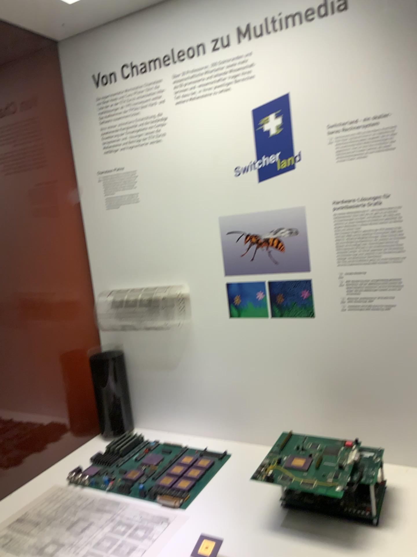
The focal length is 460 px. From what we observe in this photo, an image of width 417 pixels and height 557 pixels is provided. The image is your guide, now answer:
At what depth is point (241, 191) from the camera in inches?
29.2

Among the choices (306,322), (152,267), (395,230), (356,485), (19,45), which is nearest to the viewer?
(395,230)

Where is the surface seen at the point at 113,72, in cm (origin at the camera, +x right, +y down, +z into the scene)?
(-24, -51, 117)

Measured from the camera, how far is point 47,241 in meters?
1.41

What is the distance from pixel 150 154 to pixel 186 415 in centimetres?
66

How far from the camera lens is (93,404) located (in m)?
1.43

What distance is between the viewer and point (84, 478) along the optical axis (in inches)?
41.8

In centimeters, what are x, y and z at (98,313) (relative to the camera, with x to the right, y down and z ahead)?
(-32, 12, 134)

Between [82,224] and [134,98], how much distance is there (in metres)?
0.38

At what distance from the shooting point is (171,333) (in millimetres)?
1096

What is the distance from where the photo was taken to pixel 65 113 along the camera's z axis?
129 centimetres

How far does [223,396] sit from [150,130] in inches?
25.7

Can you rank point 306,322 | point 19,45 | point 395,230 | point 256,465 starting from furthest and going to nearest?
point 19,45, point 256,465, point 306,322, point 395,230

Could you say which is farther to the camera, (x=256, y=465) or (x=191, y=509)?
(x=256, y=465)

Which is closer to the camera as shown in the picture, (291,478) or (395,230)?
(395,230)

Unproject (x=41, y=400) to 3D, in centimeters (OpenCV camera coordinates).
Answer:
(-56, 43, 154)

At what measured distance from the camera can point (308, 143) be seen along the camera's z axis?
0.65m

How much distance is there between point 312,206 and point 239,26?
0.39 m

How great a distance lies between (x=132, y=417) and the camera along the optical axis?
1335 mm

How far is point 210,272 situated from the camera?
95cm

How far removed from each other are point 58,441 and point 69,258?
24.2 inches

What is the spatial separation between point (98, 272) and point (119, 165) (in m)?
0.31

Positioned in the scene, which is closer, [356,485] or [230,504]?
[356,485]
